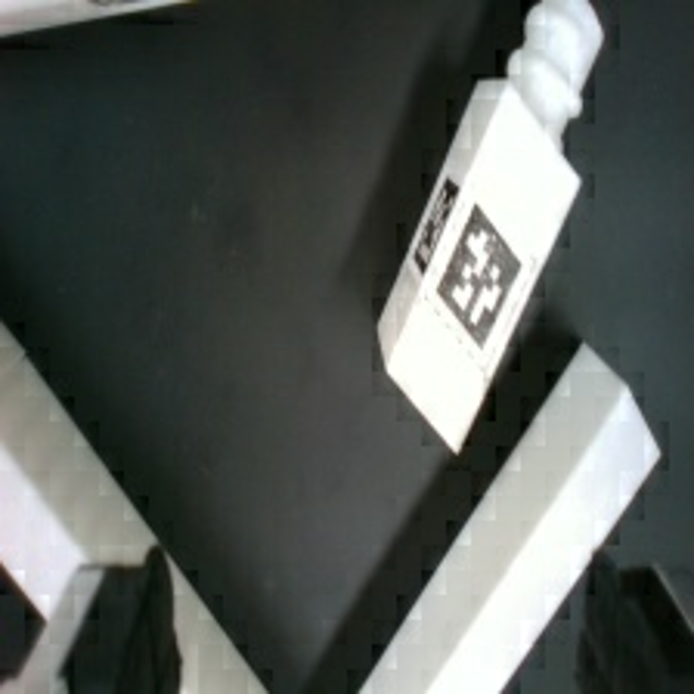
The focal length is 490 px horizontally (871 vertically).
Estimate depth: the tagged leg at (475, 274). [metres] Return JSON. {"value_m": 0.154}
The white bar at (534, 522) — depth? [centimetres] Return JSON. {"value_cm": 17.1}
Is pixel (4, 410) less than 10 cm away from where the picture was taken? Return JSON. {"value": false}
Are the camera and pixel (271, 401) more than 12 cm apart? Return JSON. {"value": true}
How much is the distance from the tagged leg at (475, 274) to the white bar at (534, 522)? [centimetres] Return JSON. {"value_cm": 5.6}
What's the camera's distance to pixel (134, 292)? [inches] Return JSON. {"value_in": 7.0}
